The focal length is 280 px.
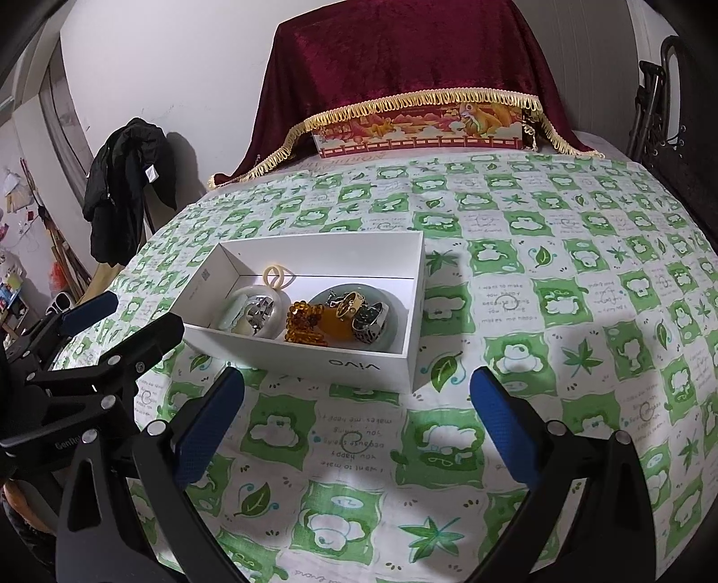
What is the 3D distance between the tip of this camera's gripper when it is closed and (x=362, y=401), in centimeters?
3.5

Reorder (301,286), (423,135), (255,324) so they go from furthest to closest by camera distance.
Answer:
(423,135) > (301,286) > (255,324)

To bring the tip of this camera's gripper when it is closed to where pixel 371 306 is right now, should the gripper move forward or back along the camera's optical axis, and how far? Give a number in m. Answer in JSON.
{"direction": "forward", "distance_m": 0.046}

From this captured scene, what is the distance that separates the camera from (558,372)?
0.13m

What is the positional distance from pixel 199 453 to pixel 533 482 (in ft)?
0.32

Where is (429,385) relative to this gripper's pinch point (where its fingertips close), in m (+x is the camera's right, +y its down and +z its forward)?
(0.041, 0.017, 0.020)

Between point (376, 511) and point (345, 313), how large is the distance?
0.12 metres

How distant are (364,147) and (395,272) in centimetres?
37.7

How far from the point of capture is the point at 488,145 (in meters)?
0.40

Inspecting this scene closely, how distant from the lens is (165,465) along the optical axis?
0.154ft

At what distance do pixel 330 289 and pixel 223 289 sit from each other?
0.11 metres

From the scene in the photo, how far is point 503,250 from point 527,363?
0.10 metres

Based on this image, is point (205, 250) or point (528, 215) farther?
point (205, 250)

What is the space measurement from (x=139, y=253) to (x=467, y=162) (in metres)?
0.59

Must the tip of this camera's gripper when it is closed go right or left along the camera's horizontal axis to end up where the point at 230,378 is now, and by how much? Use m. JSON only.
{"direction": "left", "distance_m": 0.048}

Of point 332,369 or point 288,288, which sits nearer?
point 332,369

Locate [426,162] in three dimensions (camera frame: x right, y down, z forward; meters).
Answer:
(0.101, -0.191, 0.360)

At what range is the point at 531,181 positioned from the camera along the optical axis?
0.897ft

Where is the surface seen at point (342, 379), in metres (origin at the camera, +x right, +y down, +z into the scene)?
(-0.008, 0.050, 0.154)

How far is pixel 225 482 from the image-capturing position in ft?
0.41

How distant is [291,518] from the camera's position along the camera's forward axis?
0.352 feet

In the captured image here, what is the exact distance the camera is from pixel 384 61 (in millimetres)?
331

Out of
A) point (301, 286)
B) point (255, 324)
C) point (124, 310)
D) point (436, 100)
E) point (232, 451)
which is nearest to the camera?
point (232, 451)

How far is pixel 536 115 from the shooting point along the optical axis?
32.4 centimetres

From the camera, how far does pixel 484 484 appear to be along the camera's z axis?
0.333 ft

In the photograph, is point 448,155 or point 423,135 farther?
point 423,135

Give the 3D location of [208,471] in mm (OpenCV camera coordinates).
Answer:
(-96, 115, 131)
